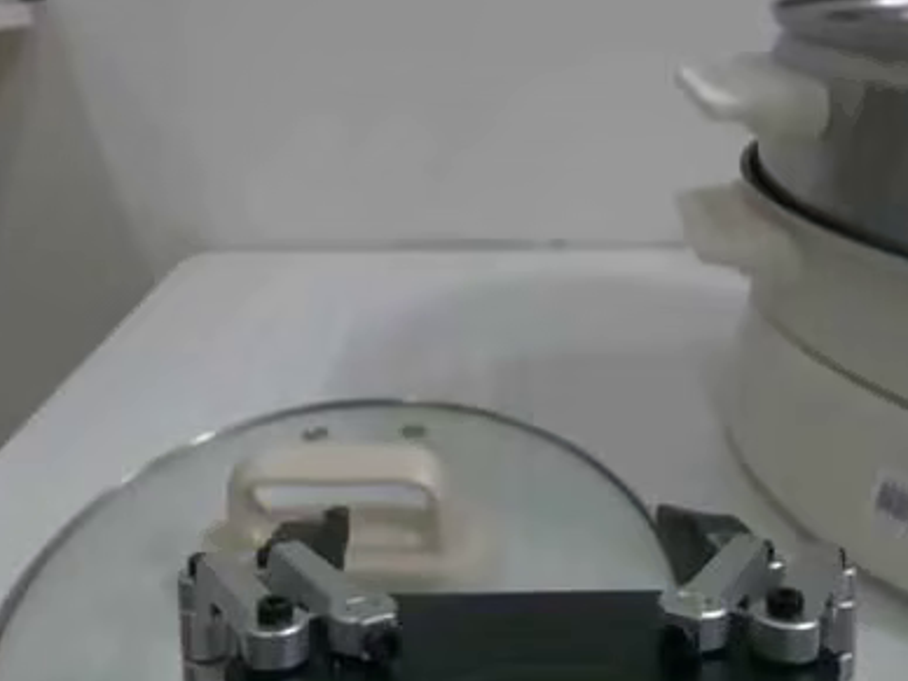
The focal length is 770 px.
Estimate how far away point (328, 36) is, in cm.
60.7
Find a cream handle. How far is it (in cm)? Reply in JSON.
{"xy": [735, 237], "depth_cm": 32.5}
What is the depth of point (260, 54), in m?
0.616
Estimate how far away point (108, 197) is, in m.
0.676
